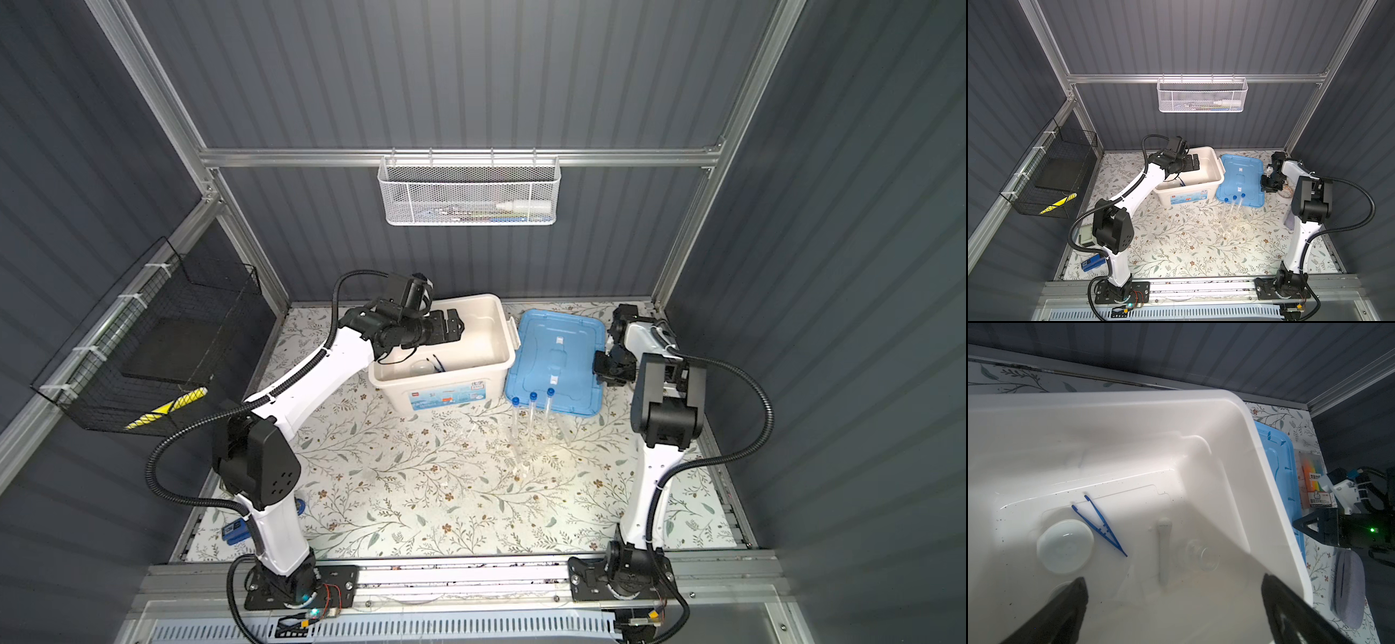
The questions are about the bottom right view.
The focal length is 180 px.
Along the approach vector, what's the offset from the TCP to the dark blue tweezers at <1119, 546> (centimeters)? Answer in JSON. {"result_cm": 14.6}
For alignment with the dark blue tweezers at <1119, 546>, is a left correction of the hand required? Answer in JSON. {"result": true}
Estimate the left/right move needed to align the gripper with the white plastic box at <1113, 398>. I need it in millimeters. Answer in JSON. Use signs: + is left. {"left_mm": 49}
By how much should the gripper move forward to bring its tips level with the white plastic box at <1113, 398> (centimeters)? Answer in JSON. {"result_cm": 10.1}
